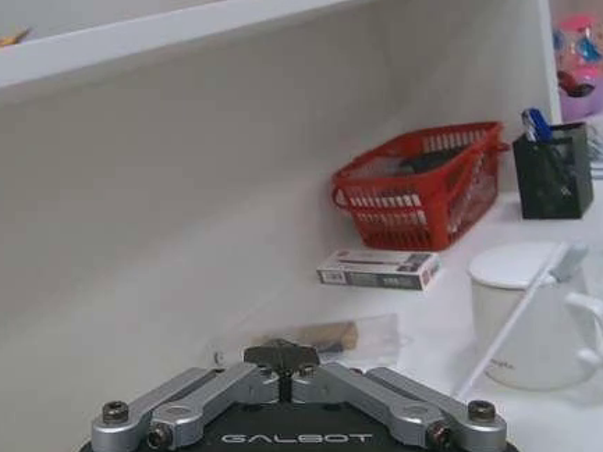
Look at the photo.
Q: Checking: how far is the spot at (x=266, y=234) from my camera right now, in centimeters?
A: 71.5 cm
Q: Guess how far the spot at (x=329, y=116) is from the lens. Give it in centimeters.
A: 80.8 cm
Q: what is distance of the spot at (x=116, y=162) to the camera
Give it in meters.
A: 0.550 m
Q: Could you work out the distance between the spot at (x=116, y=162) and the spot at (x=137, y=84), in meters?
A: 0.088 m
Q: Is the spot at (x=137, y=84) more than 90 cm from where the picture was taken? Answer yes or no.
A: no
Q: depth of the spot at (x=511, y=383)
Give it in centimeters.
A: 45.8 cm
